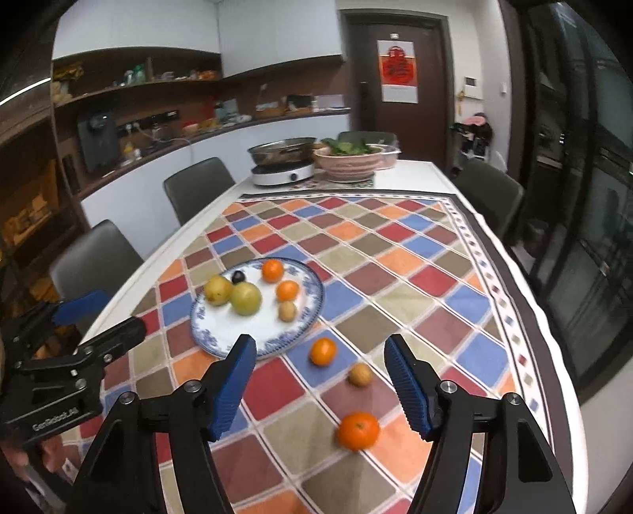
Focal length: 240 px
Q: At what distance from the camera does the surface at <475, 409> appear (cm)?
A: 6.3cm
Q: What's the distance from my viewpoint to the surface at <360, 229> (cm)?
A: 52.5cm
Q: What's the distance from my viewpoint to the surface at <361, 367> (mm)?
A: 248mm
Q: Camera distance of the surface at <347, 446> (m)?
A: 0.185m
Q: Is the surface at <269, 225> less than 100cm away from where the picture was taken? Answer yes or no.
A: yes
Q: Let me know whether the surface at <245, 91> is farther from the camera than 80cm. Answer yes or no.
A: yes
